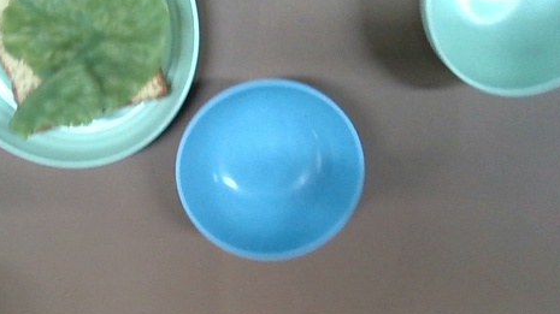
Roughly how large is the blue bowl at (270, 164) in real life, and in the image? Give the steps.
Actual size ≈ 13.6 cm
Edge pixels: (176, 169), (363, 169)
Size in pixels = 363 - 176 = 187 px
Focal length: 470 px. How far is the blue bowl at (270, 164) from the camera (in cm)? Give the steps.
Distance from the camera = focal length * actual size / size in pixels = 470 * 13.6 / 187 = 34.2 cm
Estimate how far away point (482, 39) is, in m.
0.338
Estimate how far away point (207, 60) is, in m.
0.361
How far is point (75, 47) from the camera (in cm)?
32.7
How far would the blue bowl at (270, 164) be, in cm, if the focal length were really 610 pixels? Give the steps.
Distance from the camera = focal length * actual size / size in pixels = 610 * 13.6 / 187 = 44.4 cm
